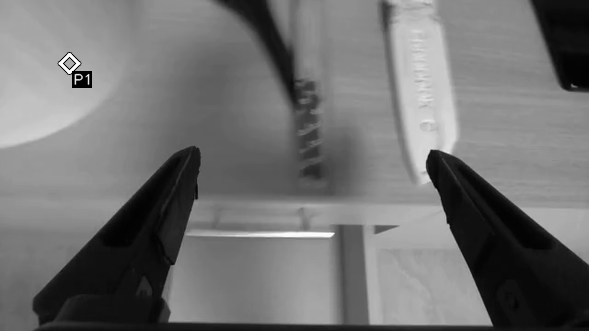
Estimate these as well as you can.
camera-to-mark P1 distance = 0.177 m.
